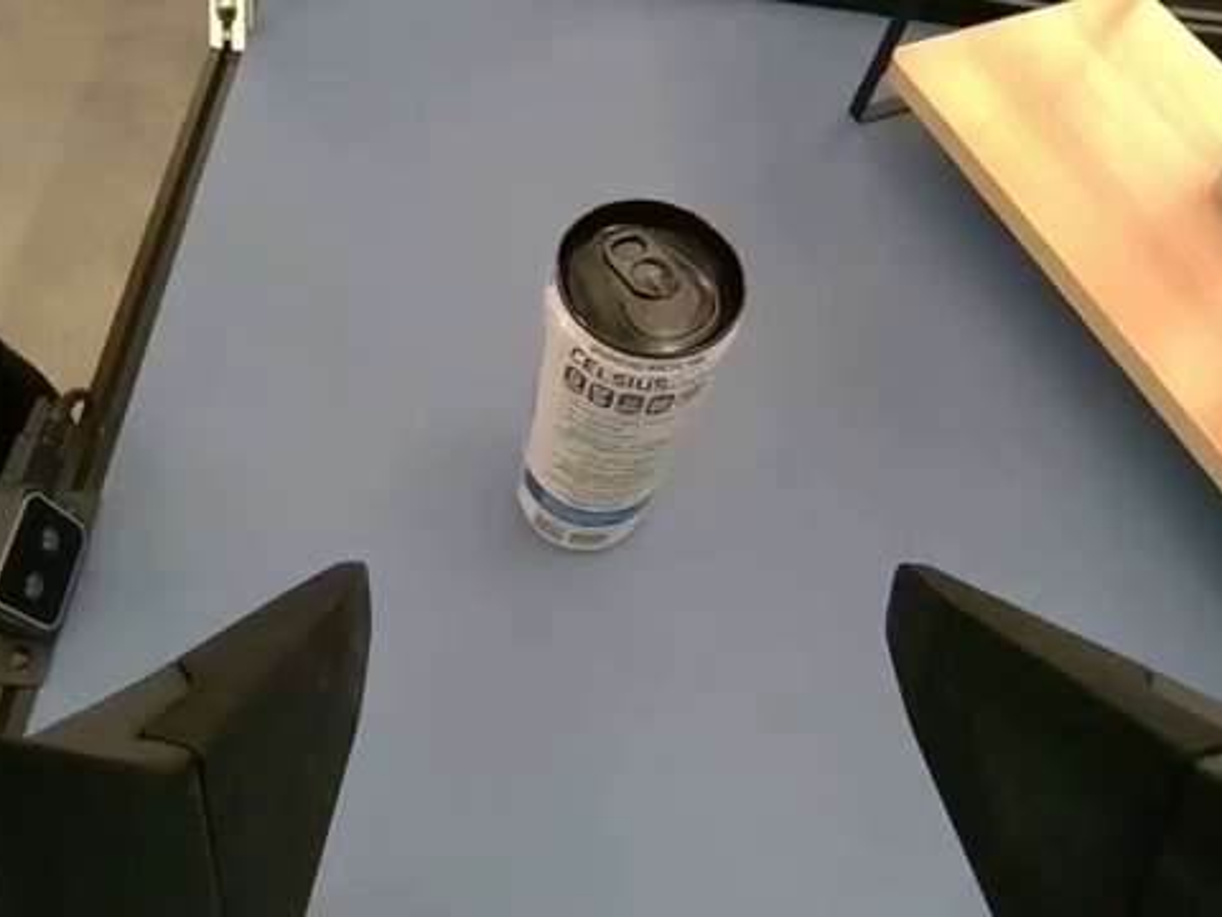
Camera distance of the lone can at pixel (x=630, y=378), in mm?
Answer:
The z-distance from the camera to the lone can at pixel (x=630, y=378) is 230mm.
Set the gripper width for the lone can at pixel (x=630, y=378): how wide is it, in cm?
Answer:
The lone can at pixel (x=630, y=378) has a width of 4.8cm.
